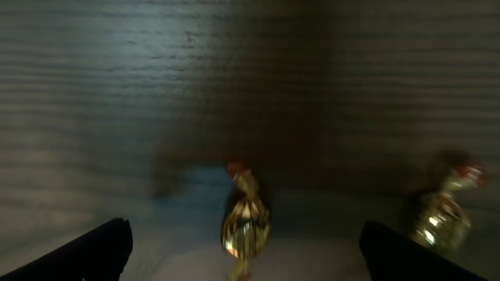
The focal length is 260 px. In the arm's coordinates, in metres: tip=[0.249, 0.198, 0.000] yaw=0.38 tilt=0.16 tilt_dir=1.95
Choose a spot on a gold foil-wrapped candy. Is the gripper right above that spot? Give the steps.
Gold foil-wrapped candy: pixel (244, 221)
Going straight down, the gripper lands at: (249, 210)
Offset right in the image ≈ -0.002 m
Offset up in the image ≈ -0.005 m
Image right, in the arm's axes = (cos(yaw), sin(yaw)) = (cos(0.38), sin(0.38)) = (0.929, 0.371)
Image up, in the arm's axes = (-sin(yaw), cos(yaw)) = (-0.371, 0.929)
Move = offset right × image right + offset up × image up = -0.002 × (0.929, 0.371) + (-0.005) × (-0.371, 0.929) = (0.000, -0.005) m
Goal = tip + move = (0.249, 0.198) + (0.000, -0.005) = (0.249, 0.193) m
Length of the move = √(0.000² + (-0.005)²) = 0.005 m
Lined up (within 0.02 m)? 0.005 < 0.02, so yes
